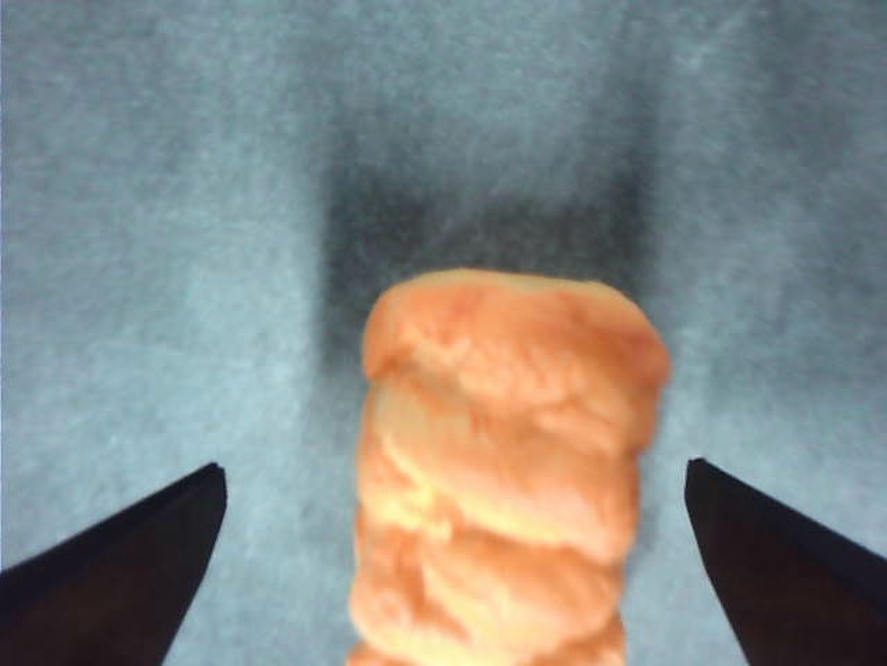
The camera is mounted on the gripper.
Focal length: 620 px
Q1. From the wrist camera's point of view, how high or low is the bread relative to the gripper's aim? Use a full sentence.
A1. The up/down offset of the bread from the tool axis, in the end effector's frame, is 19 millimeters up.

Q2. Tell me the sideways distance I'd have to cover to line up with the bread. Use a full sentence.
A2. The TCP must translate sideways to align with the bread, by 8 millimeters right.

